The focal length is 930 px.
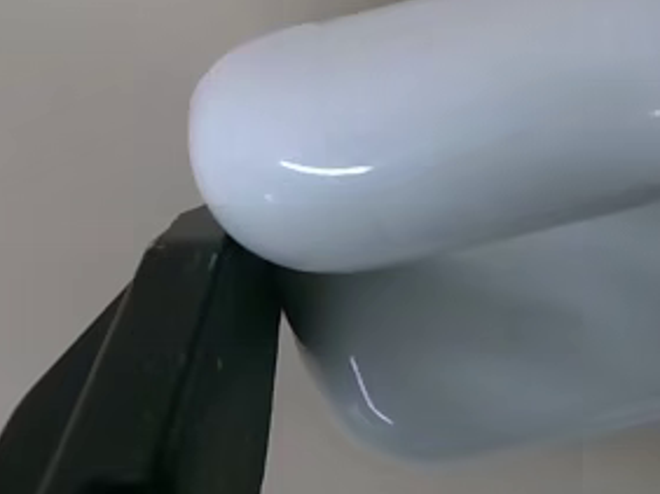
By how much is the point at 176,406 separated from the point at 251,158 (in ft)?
0.067

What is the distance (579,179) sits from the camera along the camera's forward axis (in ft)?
0.233

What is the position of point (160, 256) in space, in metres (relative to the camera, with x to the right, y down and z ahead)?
(-0.014, 0.001, 0.081)

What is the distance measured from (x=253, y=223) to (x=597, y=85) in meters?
0.030

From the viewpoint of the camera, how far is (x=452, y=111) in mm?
70

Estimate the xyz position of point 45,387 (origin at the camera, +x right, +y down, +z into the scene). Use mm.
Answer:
(-20, 10, 70)

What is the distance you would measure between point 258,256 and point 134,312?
0.062ft

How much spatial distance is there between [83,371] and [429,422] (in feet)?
0.116

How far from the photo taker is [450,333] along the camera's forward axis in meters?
0.087

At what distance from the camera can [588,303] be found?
84 mm

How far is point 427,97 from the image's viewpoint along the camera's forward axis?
0.071 meters

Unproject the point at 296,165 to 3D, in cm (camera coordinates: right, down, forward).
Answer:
(-0.3, -0.6, 7.3)

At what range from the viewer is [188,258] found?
8.0cm

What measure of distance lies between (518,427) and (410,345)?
1.3 cm

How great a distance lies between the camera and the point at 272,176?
74mm

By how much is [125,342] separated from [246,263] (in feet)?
0.058

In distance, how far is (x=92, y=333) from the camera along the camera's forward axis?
7.4 cm

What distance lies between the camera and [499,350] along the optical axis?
8.7cm
